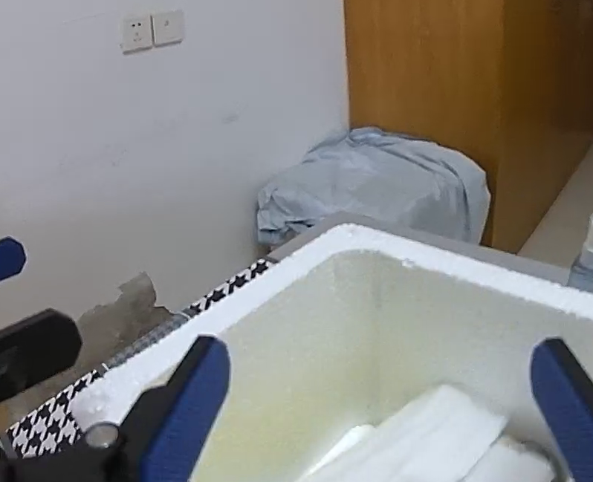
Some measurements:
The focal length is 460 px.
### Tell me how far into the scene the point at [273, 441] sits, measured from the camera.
23.0 centimetres

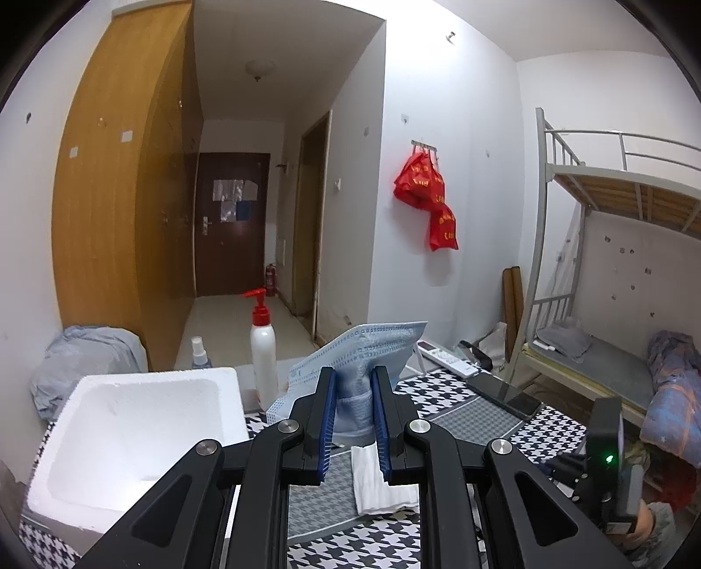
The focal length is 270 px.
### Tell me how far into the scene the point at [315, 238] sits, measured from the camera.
281.9 centimetres

